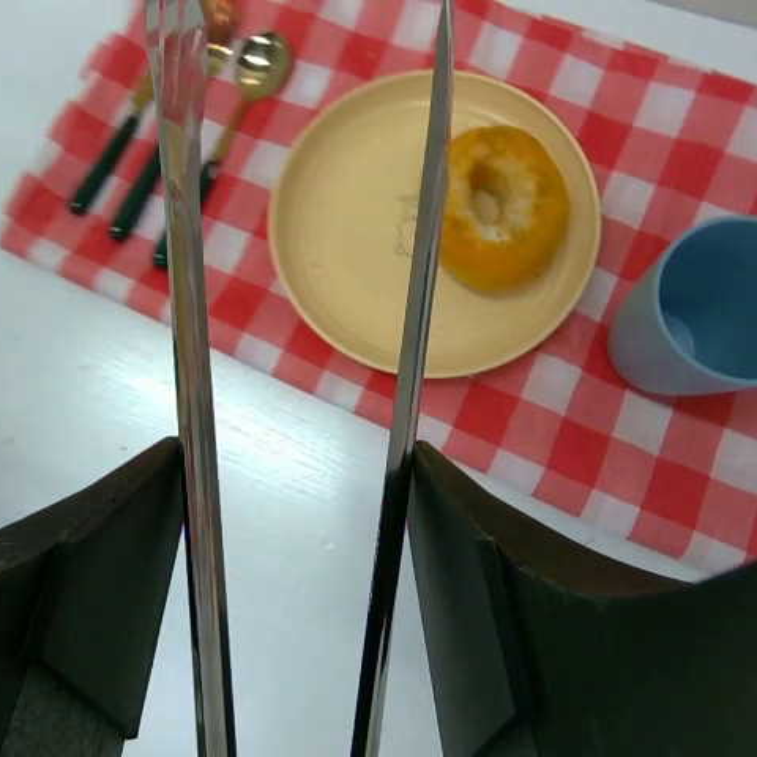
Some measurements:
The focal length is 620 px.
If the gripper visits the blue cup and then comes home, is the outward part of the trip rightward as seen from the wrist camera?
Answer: Yes.
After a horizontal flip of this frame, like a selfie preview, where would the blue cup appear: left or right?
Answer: Left.
